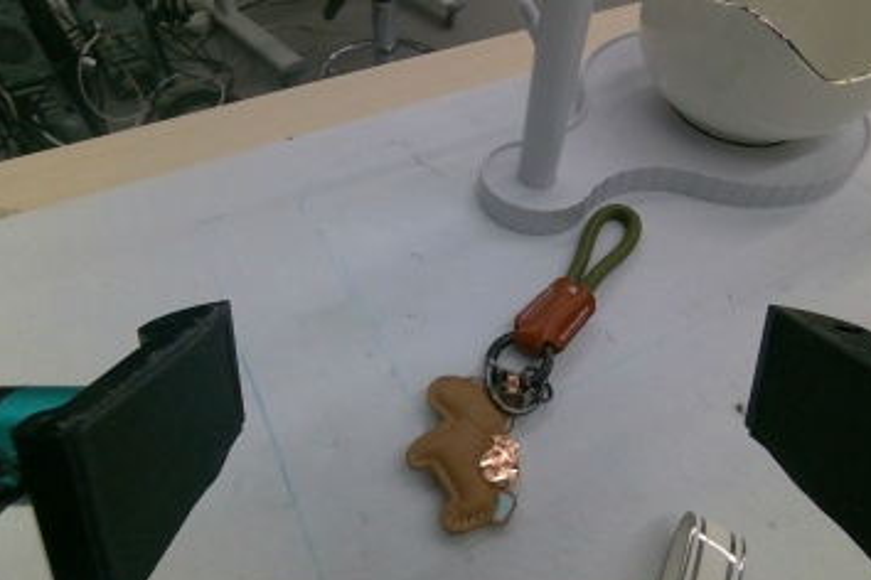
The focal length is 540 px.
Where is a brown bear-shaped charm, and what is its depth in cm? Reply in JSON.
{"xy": [449, 448], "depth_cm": 19.3}
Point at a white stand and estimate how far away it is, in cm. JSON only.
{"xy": [633, 151], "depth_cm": 28.9}
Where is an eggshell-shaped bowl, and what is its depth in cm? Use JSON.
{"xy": [771, 67], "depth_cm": 23.7}
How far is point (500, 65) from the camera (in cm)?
39.8
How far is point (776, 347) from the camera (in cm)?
8.9
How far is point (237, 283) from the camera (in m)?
0.25
